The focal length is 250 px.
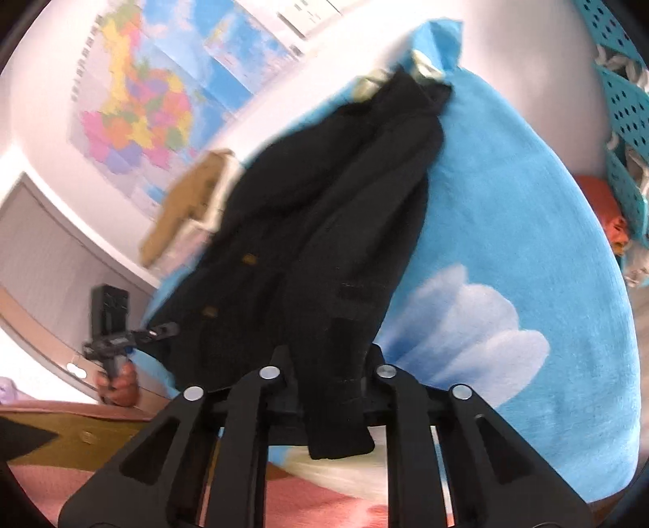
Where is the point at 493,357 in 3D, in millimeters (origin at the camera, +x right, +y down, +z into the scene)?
(76, 43, 88)

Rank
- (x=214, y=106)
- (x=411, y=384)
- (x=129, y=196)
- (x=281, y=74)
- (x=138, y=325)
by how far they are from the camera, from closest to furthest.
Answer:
1. (x=411, y=384)
2. (x=281, y=74)
3. (x=214, y=106)
4. (x=129, y=196)
5. (x=138, y=325)

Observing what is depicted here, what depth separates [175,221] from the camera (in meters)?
0.45

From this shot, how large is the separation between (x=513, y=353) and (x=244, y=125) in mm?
623

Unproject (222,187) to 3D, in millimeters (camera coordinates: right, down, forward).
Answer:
(-224, -161, 491)

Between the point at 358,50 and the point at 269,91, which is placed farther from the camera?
the point at 269,91

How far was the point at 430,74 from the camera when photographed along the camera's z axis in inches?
10.87

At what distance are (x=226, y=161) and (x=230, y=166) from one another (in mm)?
22

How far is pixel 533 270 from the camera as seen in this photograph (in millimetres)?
93

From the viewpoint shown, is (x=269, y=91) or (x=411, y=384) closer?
(x=411, y=384)

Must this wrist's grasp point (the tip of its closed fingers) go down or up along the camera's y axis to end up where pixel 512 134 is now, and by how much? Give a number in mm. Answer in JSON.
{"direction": "up", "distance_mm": 142}

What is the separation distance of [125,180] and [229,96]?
2.027ft

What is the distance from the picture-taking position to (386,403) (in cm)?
7.0

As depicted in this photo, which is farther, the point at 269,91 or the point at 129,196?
the point at 129,196

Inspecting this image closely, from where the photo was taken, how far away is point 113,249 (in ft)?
3.92

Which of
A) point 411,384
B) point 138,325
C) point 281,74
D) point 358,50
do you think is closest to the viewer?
point 411,384

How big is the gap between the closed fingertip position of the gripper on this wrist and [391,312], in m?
0.04

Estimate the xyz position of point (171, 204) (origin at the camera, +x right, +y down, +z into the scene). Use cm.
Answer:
(-35.5, -13.2, 48.3)

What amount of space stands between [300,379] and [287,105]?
21.11 inches

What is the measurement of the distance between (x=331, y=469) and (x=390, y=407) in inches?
3.22

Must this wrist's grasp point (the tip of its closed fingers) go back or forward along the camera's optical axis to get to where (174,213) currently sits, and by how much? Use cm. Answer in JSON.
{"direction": "forward", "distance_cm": 32.5}

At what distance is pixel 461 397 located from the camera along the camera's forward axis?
0.06m

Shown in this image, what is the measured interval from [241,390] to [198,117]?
652mm

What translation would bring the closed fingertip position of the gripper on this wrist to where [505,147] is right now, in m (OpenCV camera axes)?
(0.140, -0.126, 0.012)

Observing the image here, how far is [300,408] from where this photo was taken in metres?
0.07

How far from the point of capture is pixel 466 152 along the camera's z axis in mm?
169

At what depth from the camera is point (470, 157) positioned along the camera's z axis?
0.531ft
